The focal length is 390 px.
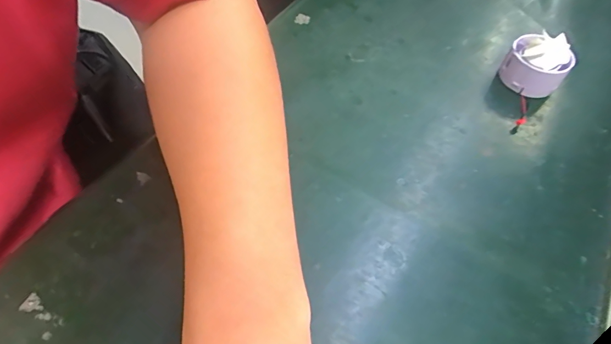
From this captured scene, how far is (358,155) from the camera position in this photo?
273 millimetres

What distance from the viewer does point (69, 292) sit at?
0.21m

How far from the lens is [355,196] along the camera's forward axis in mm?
255

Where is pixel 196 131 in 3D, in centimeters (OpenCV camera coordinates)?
(-6.0, -2.3, 21.3)

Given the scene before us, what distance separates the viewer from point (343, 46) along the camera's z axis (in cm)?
33.6

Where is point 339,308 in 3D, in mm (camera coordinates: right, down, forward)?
(19, 75, 214)

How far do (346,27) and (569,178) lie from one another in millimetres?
215

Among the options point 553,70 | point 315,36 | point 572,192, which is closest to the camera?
point 572,192

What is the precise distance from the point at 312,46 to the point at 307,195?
0.15 m

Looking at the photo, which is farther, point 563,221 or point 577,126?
point 577,126

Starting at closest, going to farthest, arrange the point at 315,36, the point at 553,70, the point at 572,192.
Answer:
the point at 572,192, the point at 553,70, the point at 315,36

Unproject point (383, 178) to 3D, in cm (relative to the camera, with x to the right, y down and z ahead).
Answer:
(5.3, 0.5, 26.4)

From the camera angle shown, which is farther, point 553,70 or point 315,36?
point 315,36

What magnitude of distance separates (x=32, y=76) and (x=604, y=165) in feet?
1.26

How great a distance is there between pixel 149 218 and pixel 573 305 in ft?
0.82

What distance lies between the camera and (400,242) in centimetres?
23.6

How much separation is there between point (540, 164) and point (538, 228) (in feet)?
0.18

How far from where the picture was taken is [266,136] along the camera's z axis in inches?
8.62

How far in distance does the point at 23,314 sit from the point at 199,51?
0.17 metres

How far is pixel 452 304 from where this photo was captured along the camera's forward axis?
0.713 ft

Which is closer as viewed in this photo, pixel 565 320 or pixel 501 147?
pixel 565 320

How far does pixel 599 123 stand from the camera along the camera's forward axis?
298 mm

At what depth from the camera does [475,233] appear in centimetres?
24.3
